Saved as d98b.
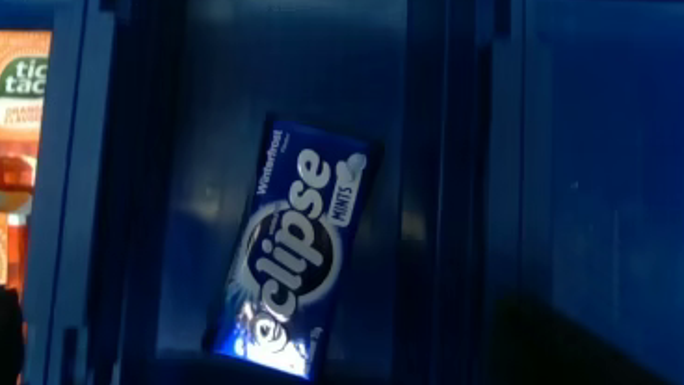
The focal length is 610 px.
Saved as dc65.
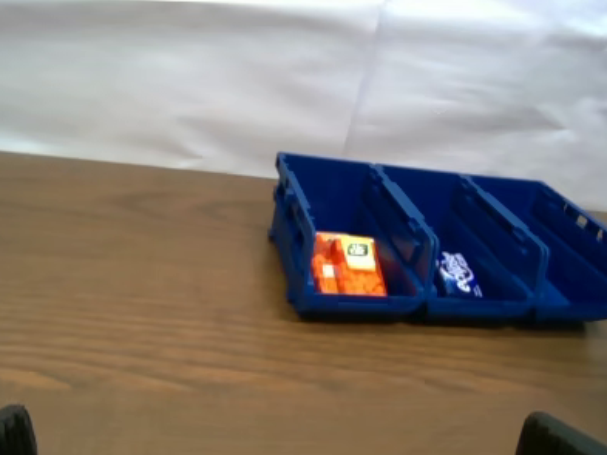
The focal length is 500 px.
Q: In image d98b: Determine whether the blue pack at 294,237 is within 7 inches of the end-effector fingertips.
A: yes
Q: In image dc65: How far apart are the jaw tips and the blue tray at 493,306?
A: about 14.0 inches
